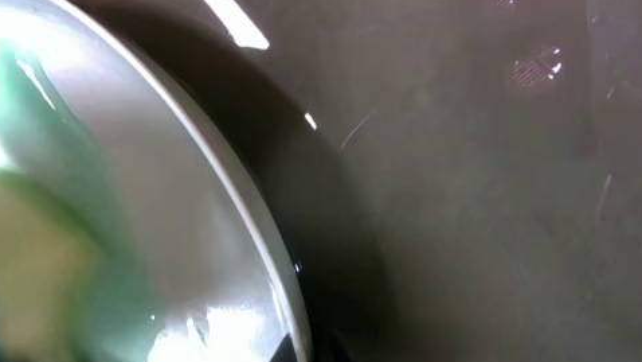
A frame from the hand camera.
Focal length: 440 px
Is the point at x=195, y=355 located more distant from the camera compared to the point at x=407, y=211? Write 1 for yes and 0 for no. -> 1
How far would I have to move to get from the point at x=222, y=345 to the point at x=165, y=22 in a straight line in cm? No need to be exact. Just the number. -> 8
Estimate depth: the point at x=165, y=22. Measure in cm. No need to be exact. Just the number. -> 10
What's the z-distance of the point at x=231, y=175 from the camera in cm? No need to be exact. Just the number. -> 9
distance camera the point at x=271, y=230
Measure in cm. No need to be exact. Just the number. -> 10
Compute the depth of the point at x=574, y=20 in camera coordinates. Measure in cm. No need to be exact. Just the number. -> 7
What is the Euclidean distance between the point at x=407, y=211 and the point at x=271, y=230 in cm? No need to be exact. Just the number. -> 3
